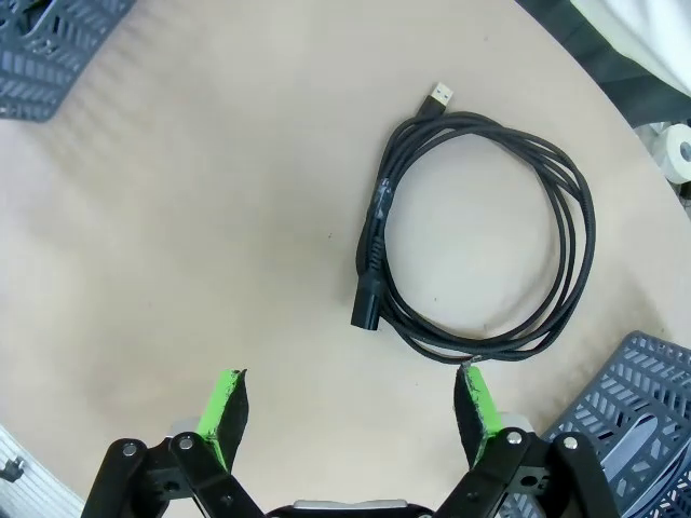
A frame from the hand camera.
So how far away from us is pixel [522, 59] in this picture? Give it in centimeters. About 23.2 cm
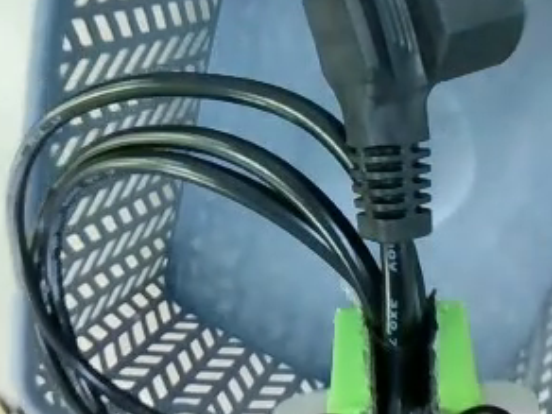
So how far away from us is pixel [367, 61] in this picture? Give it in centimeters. About 11.8 cm
